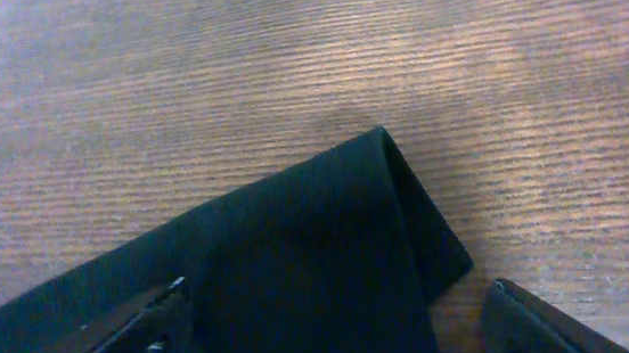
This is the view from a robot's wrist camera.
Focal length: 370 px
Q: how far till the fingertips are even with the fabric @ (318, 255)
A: About 1.0 centimeters.
